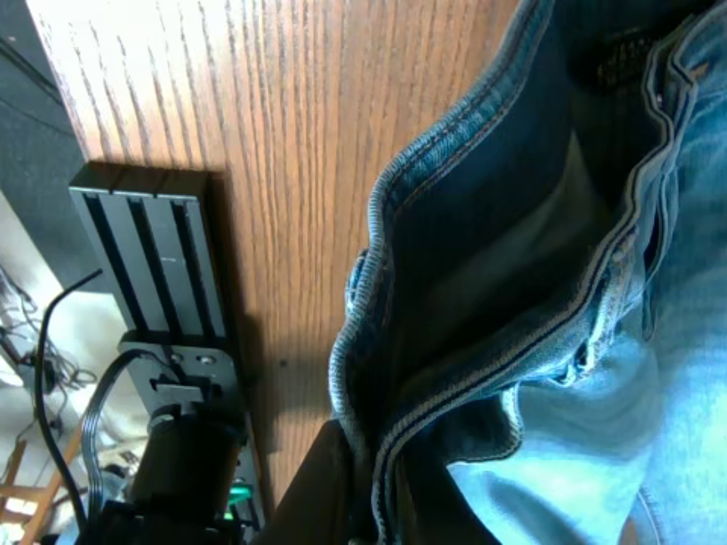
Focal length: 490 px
From the camera, how far is pixel (26, 79)?
1.080m

Depth to pixel (314, 64), please.
0.198m

Which object lies further away from the lens, pixel (420, 468) or pixel (671, 312)?
Pixel (671, 312)

